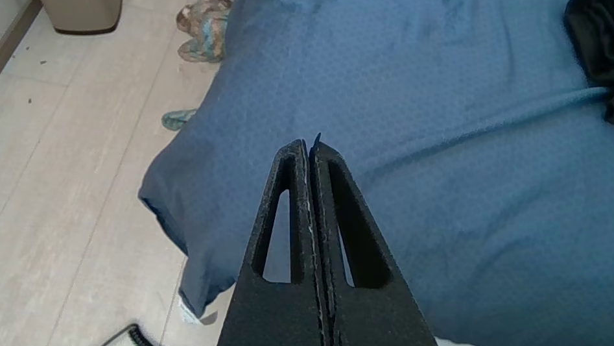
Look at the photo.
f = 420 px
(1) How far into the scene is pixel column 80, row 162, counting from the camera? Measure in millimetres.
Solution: About 987 millimetres.
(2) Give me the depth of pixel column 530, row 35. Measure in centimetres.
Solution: About 42.9 centimetres.
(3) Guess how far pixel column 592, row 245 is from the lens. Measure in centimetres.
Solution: About 37.2 centimetres.
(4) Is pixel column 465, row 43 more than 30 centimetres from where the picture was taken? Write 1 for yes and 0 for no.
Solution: 1
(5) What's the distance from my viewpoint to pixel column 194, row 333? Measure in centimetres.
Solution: About 88.1 centimetres.
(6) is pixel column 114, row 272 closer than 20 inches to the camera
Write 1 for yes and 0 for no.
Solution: 0
